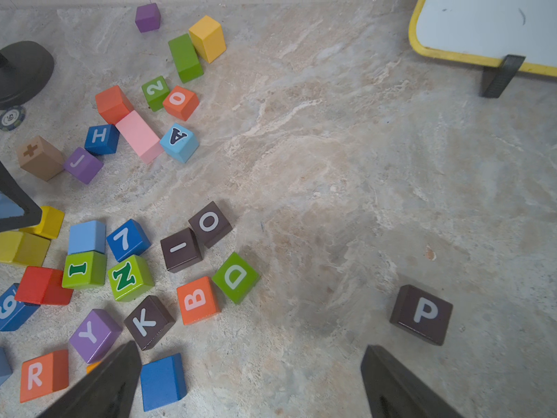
Can you see whether the surface at x=499, y=97 or the surface at x=52, y=260 is farther from the camera?
Answer: The surface at x=499, y=97
What's the 3D distance the surface at x=507, y=342 to the surface at x=348, y=123?
Answer: 8.3 inches
How far does the surface at x=513, y=241 sit from the surface at x=52, y=260?
Answer: 17.0 inches
Please determine whether the surface at x=348, y=123 is closer to the camera than the surface at x=485, y=248. (yes/no)
Answer: No
Estimate, in the real 3D scene, the distance from the surface at x=418, y=278 to the surface at x=499, y=97.
Answer: 7.4 inches
